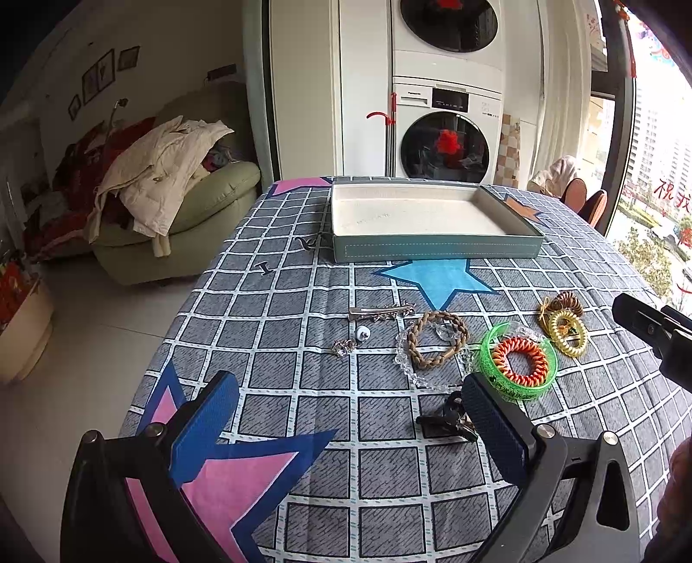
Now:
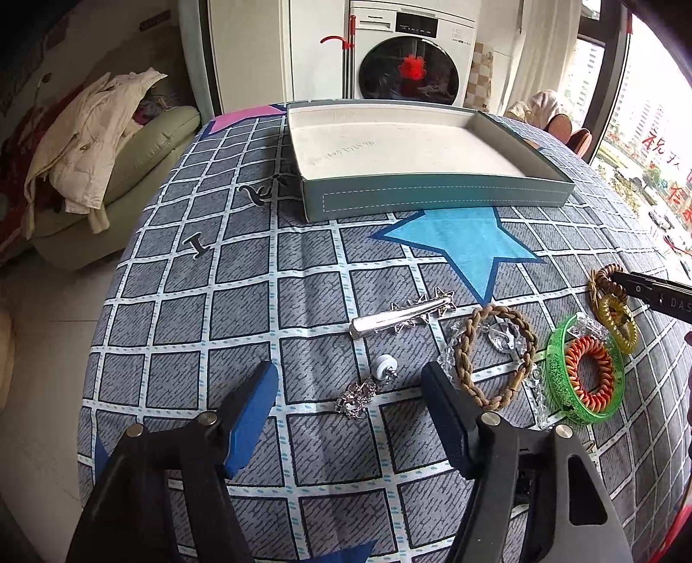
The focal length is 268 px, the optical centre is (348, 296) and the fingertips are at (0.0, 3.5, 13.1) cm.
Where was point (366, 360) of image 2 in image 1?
[354, 332]
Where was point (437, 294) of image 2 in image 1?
[404, 304]
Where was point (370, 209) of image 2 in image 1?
[375, 258]
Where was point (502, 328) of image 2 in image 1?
[447, 326]
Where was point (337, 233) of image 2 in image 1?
[352, 270]
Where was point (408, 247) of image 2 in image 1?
[394, 280]
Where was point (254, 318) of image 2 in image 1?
[296, 307]
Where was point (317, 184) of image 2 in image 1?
[343, 239]
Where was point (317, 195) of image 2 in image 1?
[342, 246]
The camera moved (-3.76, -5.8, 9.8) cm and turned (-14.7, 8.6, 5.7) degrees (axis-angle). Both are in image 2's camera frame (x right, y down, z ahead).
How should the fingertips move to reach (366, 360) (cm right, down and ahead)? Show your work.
In image 1: (354, 332)
Lens distortion: small
Without the rotation = (354, 332) rotated by (14.7, -8.6, -5.7) degrees = (314, 264)
Shift in y = 264 − 360 = -96 px
Pixels from centre = 264 − 296 = -32 px
Depth = (focal length × move down − pixels from centre × move ahead) / shift = (268 × (-5.8) − (-32) × 9.8) / (-96) = (-1554.4 − (-313.6)) / (-96) = -1240.8 / (-96) = 12.9 cm
Right of the camera = (x − centre x) × depth / focal length = (366 − 348) × 12.9 / 268 = 0.9 cm
Down from the camera = (y − centre y) × depth / focal length = (360 − 296) × 12.9 / 268 = 3.1 cm
Offset = (right, down, depth) − fingertips = (0.9, 3.1, 12.9) − (0.0, 3.5, 13.1) = (0.9, -0.4, -0.2) cm
Between the fingers? yes
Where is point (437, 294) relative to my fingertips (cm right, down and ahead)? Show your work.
In image 1: (404, 304)
Lens distortion: small
Without the rotation = (404, 304) rotated by (14.7, -8.6, -5.7) degrees = (361, 231)
Shift in x = 361 − 437 = -76 px
Pixels from centre = 361 − 348 = 13 px
Depth = (focal length × move right − pixels from centre × move ahead) / shift = (268 × (-3.76) − 13 × 9.8) / (-76) = (-1007.68 − 127.4) / (-76) = -1135.08 / (-76) = 14.9 cm
Right of the camera = (x − centre x) × depth / focal length = (437 − 348) × 14.9 / 268 = 4.9 cm
Down from the camera = (y − centre y) × depth / focal length = (294 − 296) × 14.9 / 268 = -0.1 cm
Offset = (right, down, depth) − fingertips = (4.9, -0.1, 14.9) − (0.0, 3.5, 13.1) = (4.9, -3.6, 1.8) cm
Between the fingers? no
